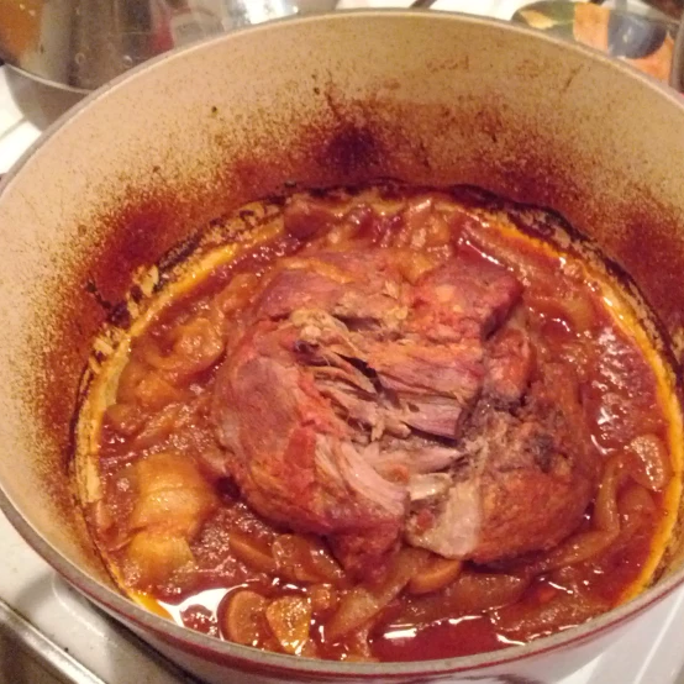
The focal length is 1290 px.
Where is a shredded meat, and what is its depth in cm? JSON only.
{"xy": [393, 412], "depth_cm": 46.9}
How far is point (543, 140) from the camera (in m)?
0.54
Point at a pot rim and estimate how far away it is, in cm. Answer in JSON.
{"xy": [371, 669], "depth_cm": 36.6}
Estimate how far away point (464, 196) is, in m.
0.58
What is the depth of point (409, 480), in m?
0.46
